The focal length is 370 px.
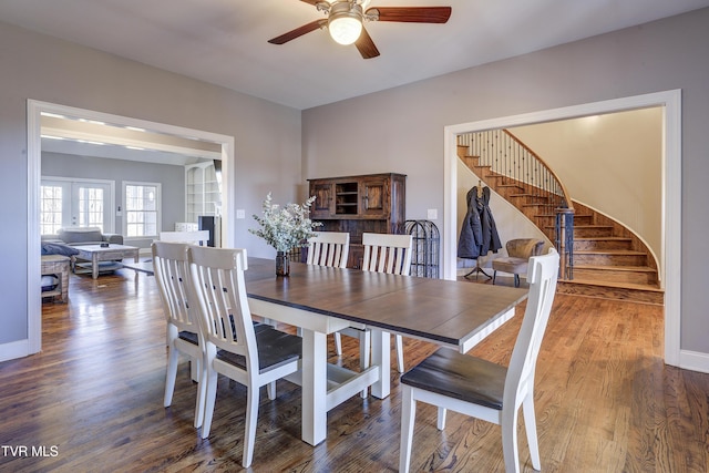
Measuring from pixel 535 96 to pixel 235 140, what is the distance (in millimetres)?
3291

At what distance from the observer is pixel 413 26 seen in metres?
2.87

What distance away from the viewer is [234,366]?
5.76ft

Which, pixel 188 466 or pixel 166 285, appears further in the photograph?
pixel 166 285

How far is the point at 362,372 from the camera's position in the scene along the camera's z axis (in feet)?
7.03

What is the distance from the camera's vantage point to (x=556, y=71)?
325 cm

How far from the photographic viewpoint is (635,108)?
2910 millimetres

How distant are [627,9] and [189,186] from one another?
10.2 m

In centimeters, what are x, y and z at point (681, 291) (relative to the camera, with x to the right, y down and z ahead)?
(247, 42, 277)

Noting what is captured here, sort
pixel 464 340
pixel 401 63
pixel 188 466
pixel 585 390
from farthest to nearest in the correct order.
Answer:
1. pixel 401 63
2. pixel 585 390
3. pixel 188 466
4. pixel 464 340

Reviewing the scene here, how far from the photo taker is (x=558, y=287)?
5359 mm

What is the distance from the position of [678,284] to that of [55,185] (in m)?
11.2

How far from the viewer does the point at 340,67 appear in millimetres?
3719

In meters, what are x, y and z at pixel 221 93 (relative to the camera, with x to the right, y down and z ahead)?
(-1.56, -1.66, 4.27)

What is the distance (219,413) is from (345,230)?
118 inches

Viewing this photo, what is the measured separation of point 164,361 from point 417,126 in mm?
3368

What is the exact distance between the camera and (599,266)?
5594 millimetres

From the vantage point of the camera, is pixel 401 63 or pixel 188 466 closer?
pixel 188 466

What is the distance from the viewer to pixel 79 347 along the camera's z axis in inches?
122

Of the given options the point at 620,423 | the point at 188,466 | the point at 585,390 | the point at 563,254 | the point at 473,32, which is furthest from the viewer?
the point at 563,254

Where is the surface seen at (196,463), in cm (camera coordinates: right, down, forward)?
(-71, 102, 166)

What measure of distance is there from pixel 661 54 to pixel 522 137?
463 centimetres

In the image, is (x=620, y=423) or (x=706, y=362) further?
(x=706, y=362)
